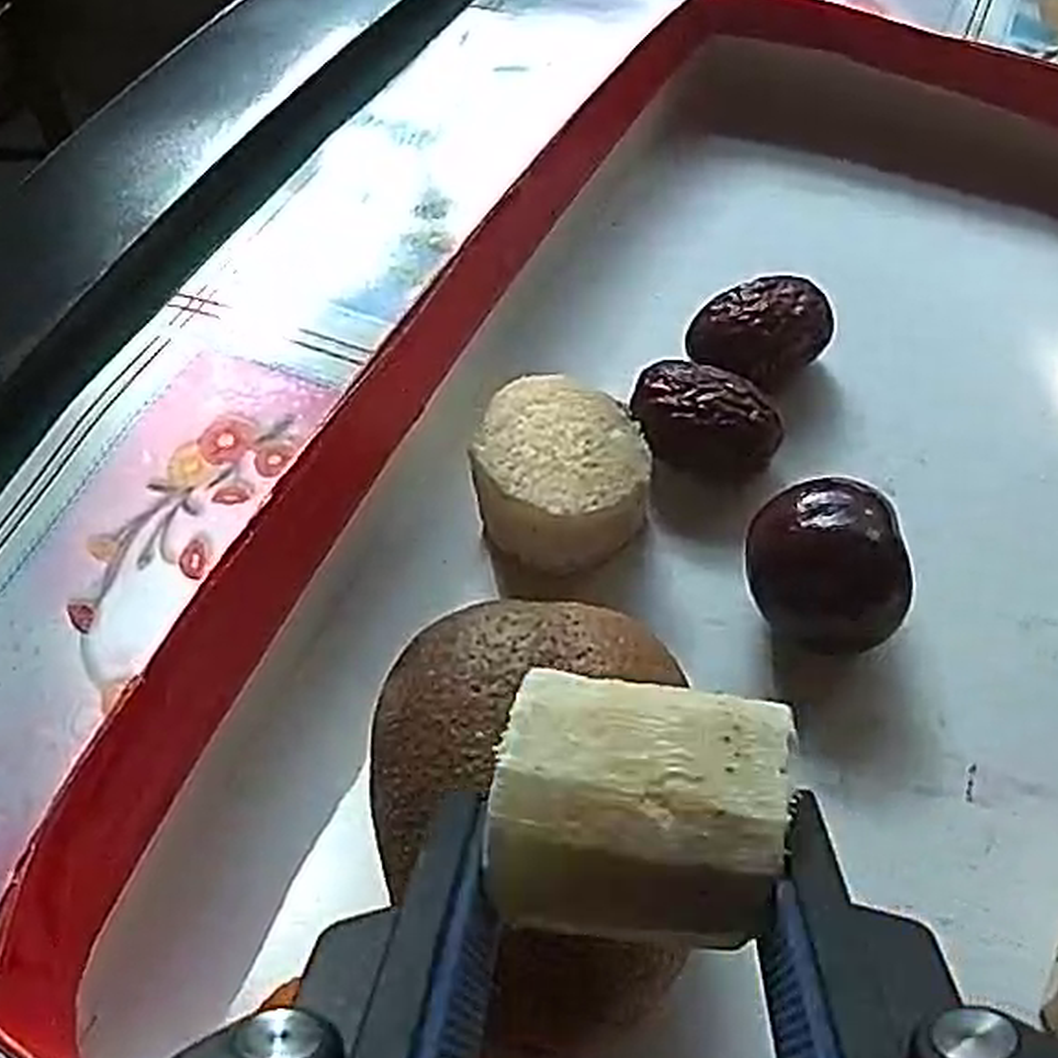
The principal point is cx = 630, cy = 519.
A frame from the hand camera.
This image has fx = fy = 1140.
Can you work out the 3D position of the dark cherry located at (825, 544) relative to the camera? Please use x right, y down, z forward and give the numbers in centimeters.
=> [3.2, 0.2, 18.1]
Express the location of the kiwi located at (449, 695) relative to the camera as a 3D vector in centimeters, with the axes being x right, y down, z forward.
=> [-2.3, 2.1, 14.3]
